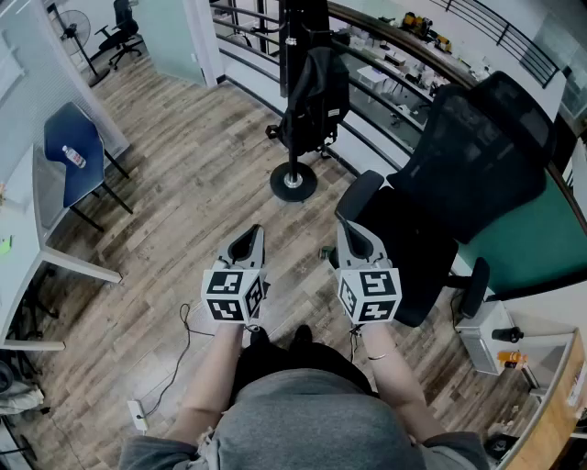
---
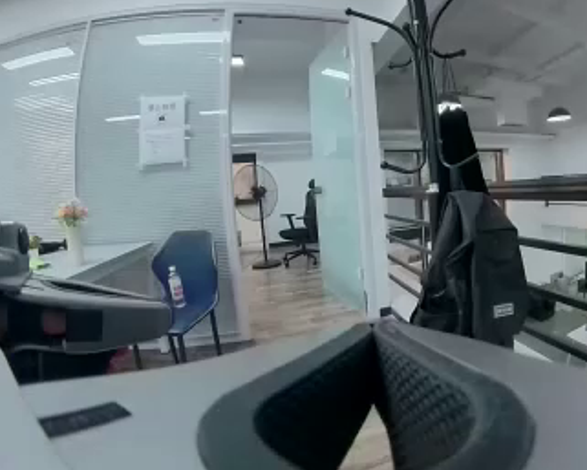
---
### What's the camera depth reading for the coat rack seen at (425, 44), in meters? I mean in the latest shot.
~0.54 m

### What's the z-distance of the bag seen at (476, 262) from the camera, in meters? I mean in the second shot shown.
~0.46 m

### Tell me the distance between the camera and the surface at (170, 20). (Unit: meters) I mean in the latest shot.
~1.65 m

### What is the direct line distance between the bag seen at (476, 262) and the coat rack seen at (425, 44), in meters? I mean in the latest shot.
~0.56 m

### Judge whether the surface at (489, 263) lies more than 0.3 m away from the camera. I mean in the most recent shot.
yes

